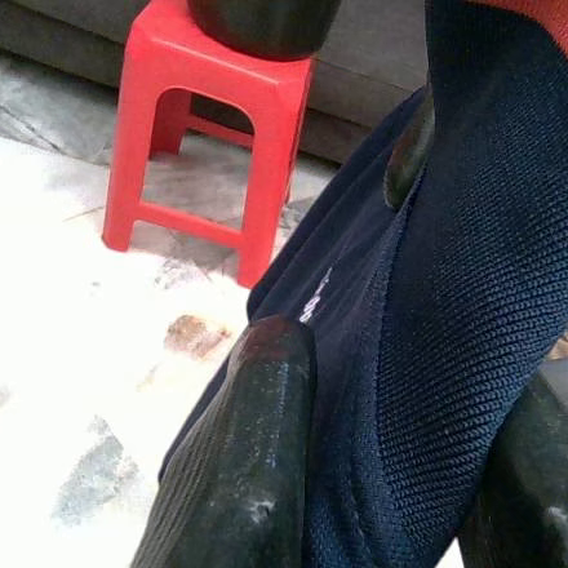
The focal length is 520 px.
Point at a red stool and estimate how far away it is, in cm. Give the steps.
Position in the image: (173, 61)
Edge pixels: (117, 123), (293, 159)
Apparent span = √((293 − 117)² + (159 − 123)²) = 180 px
True span ≈ 28.7 cm
Depth = focal length × true span / apparent span = 520 × 28.7 / 180 = 82.9 cm
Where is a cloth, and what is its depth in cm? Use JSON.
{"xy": [435, 304], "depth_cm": 6.7}
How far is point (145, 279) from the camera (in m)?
0.996
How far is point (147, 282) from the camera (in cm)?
99.6
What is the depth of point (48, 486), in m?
0.748
